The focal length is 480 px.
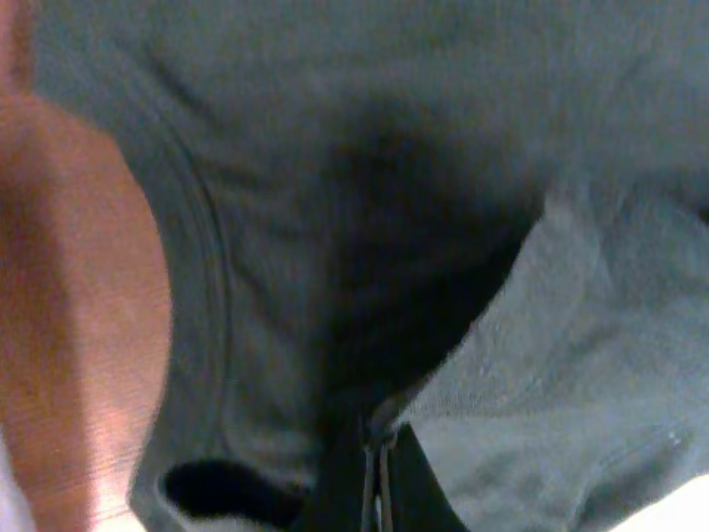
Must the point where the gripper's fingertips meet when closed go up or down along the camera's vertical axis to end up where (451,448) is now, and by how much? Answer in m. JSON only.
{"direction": "down", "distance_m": 0.048}

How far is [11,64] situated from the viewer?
7.33 inches

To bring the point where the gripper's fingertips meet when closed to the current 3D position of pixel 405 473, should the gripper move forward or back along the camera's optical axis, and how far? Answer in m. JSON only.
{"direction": "back", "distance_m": 0.028}

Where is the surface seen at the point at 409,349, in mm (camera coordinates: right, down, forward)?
(24, 36, 208)

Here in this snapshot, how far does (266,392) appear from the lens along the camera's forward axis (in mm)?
204

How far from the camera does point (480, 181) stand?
0.682ft

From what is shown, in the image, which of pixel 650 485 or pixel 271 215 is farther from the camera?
pixel 650 485

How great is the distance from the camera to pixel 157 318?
19.8cm

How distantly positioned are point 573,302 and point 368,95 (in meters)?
0.128

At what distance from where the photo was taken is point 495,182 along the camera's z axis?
0.208 metres

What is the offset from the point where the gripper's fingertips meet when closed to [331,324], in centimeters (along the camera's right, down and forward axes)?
(-1.4, -0.9, 11.0)

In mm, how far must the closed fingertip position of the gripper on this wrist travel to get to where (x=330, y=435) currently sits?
118

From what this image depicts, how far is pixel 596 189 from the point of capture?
0.697 ft

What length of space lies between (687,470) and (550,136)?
0.583 feet

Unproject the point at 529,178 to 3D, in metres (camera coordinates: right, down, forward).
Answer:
(0.078, -0.039, 0.210)

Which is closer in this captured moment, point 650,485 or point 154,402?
point 154,402

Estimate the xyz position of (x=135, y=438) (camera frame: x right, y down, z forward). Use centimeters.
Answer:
(-8.9, 7.0, 20.0)

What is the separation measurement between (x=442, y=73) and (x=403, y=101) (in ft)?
0.067

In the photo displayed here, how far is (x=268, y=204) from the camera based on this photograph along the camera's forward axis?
0.201 m

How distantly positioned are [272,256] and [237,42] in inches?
3.37

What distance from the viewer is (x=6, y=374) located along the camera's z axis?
0.193m

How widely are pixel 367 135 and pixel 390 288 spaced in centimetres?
6.6

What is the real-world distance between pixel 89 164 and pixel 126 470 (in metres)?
0.124

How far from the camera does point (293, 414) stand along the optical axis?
205mm
